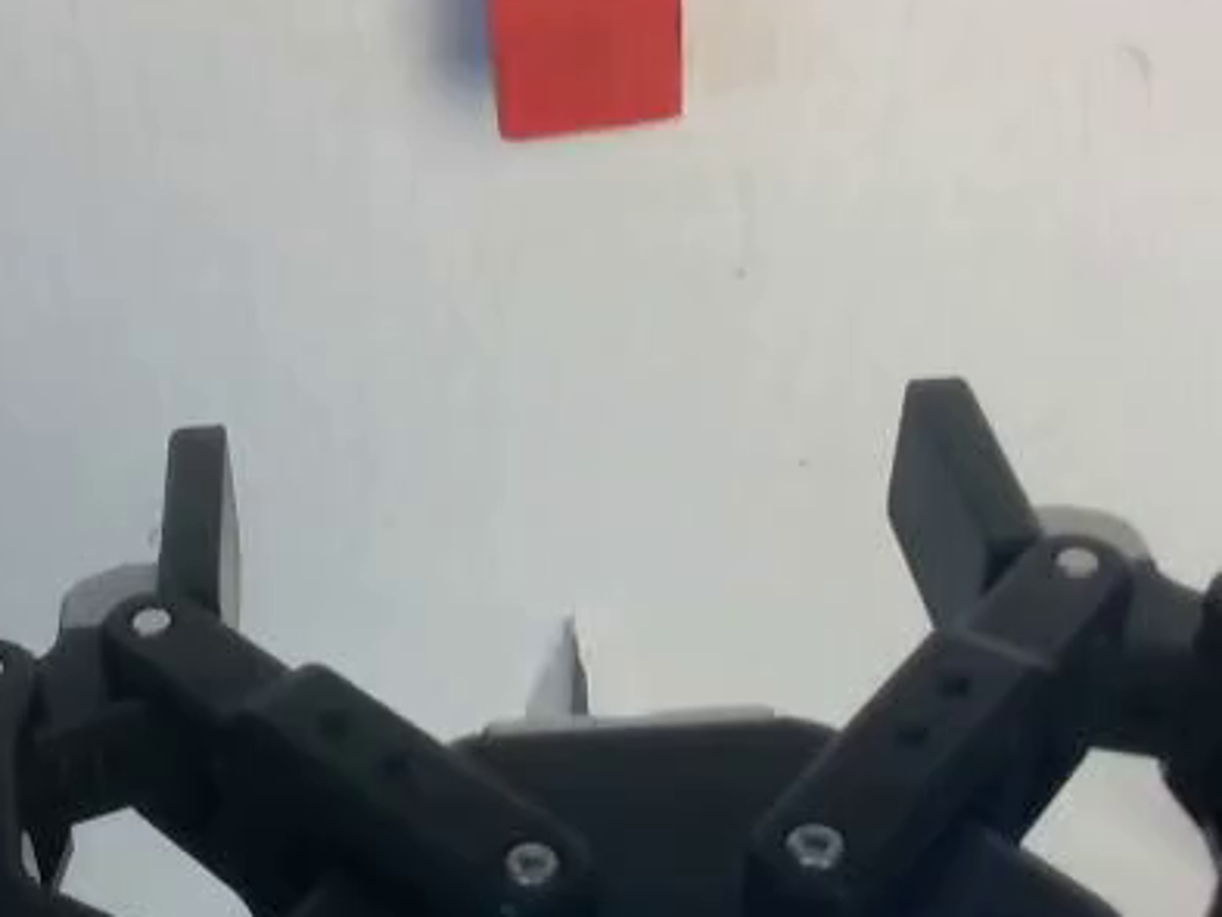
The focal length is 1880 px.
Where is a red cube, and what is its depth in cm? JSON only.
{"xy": [586, 32], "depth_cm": 48.5}
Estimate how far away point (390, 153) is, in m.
0.566
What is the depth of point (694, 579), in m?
0.685
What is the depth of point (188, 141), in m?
0.563
